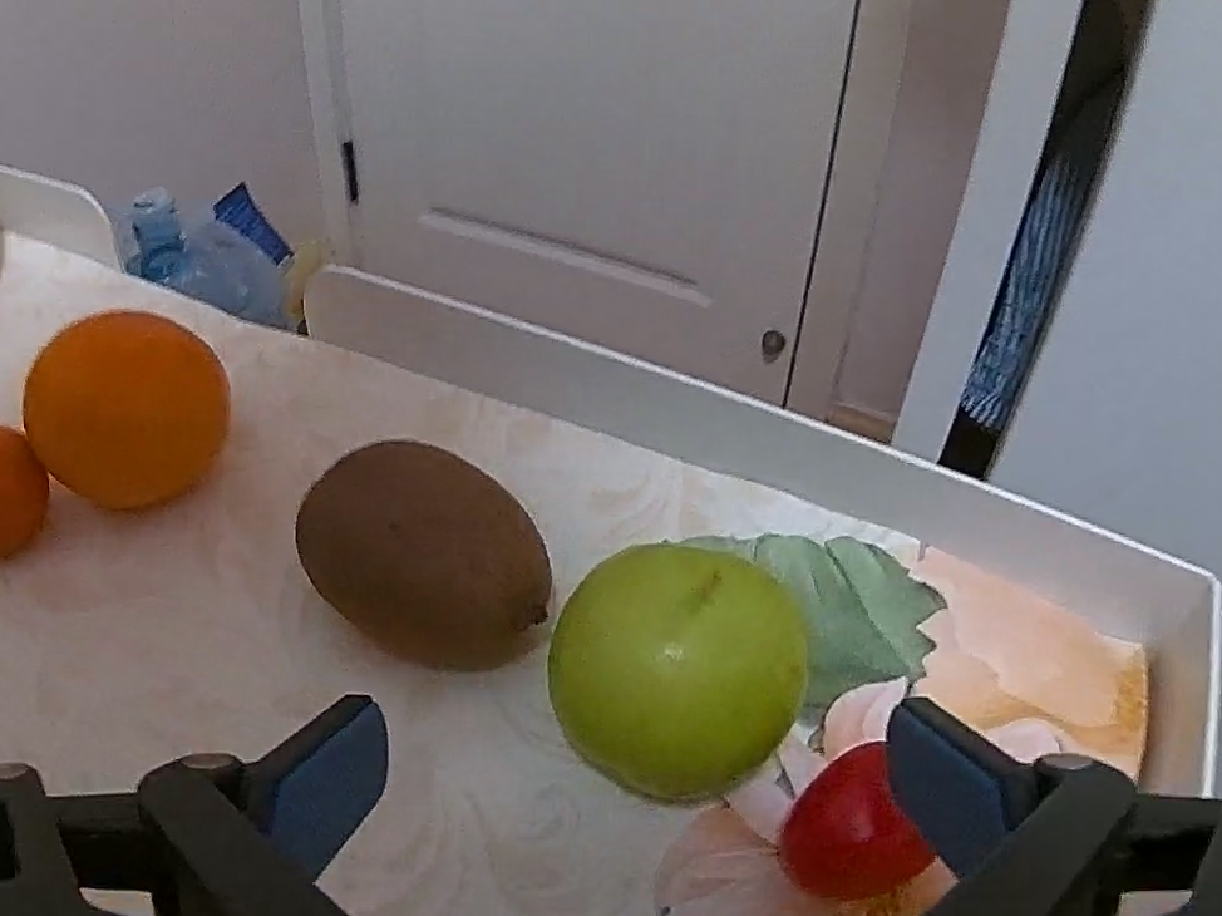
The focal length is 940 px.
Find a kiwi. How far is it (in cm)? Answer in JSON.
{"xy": [424, 572], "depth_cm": 19.9}
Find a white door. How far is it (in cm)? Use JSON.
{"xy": [594, 33], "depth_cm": 108.5}
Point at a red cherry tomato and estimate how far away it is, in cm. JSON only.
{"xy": [857, 823], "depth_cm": 17.0}
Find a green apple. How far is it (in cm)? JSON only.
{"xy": [678, 670], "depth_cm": 17.0}
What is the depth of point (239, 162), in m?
1.255
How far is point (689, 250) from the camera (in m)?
1.246
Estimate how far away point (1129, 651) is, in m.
0.210
